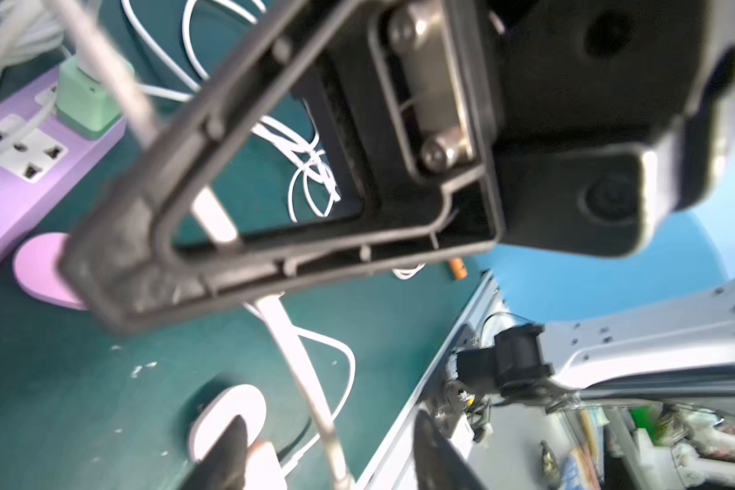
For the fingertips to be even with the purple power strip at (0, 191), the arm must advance 10.7 centimetres.
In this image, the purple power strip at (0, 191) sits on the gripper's left.
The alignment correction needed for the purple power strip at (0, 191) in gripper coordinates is 18.9 centimetres left and 3.6 centimetres up.
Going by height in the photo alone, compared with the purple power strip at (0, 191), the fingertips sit lower.
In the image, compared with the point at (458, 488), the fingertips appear higher.
